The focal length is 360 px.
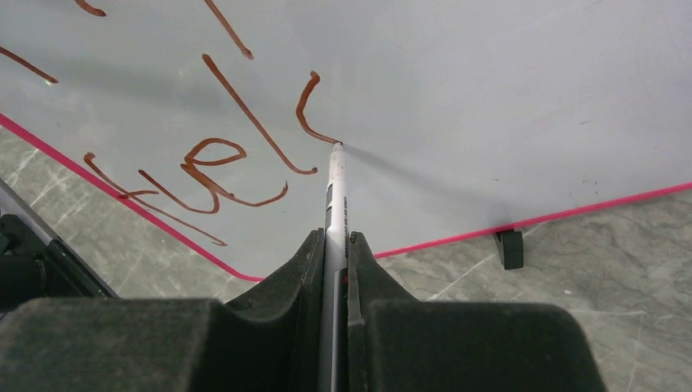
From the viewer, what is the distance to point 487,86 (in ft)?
0.509

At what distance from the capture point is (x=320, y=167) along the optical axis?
194 millimetres

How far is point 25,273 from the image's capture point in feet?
1.259

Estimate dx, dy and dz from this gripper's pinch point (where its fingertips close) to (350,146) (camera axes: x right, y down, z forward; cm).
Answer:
(0.5, -4.3, 3.3)

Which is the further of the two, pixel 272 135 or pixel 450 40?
pixel 272 135

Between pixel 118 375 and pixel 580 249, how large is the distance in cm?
29.2

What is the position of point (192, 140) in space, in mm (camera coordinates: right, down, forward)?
(-79, -27, 175)

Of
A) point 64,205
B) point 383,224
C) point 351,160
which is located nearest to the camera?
point 351,160

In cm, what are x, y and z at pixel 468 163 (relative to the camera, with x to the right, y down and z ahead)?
(6.4, -1.7, 19.5)

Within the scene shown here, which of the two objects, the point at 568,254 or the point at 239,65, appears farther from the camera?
the point at 568,254

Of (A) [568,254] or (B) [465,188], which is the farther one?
(A) [568,254]

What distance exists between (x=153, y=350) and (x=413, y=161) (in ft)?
0.561

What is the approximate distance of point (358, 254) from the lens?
0.112 m

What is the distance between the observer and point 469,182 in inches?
8.19

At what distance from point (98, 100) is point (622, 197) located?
0.298m

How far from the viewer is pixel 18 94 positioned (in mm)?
149

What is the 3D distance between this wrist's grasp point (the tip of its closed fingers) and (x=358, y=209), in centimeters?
7.8

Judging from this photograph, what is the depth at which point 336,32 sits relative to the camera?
13.4 centimetres

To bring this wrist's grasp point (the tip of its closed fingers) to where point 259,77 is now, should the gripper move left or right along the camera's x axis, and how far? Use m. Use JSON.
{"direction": "left", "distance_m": 0.033}

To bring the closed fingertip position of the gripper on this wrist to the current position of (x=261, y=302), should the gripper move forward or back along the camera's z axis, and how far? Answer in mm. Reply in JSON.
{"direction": "back", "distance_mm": 75}

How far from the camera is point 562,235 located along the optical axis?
25.9cm

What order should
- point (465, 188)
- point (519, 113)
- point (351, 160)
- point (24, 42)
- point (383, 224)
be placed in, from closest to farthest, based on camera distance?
point (24, 42) < point (519, 113) < point (351, 160) < point (465, 188) < point (383, 224)

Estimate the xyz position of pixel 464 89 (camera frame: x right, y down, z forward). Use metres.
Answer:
(0.050, -0.046, 0.156)

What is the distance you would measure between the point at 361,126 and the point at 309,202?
0.067 meters

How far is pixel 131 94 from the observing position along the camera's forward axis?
0.152 m
